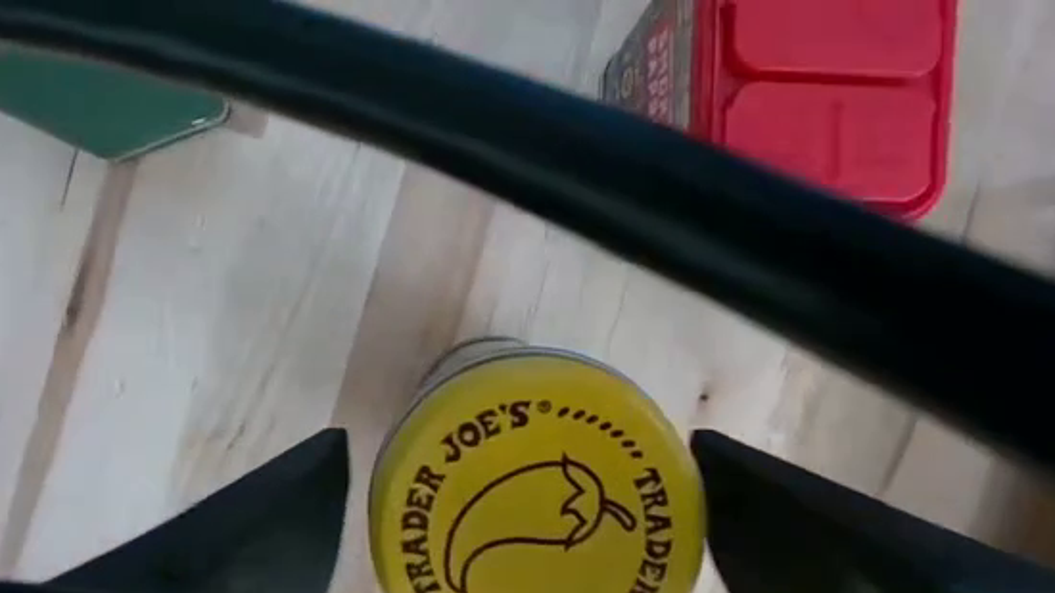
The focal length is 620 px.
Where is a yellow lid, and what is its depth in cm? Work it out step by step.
Position in the image: (536, 509)
Opposite edges: (371, 519), (703, 519)
Span in the image = 703 - 371 = 332 px
Real span ≈ 4.6 cm
Depth = focal length × real span / span in the image = 620 × 4.6 / 332 = 8.6 cm
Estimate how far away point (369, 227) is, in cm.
19.3
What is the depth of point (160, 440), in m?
0.20
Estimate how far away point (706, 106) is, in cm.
10.8
